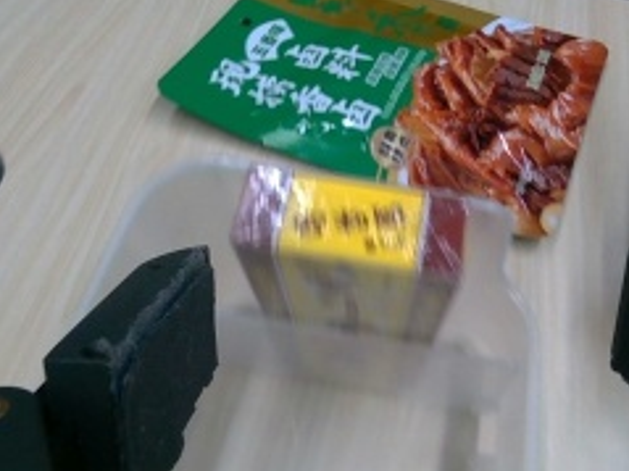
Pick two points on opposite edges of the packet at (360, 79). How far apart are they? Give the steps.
Real size ≈ 22.6 cm
Edges: (208, 34), (579, 144)
Apparent size = sqrt((579 - 208)^2 + (144 - 34)^2) = 387 px
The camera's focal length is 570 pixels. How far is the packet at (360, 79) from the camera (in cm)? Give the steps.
Distance from the camera = focal length * real size / apparent size = 570 * 22.6 / 387 = 33.3 cm
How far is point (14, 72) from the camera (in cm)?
34.0
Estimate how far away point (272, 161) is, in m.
0.31
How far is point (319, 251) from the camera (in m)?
0.15
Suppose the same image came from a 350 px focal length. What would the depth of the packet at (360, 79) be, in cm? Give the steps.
Distance from the camera = focal length * real size / apparent size = 350 * 22.6 / 387 = 20.4 cm
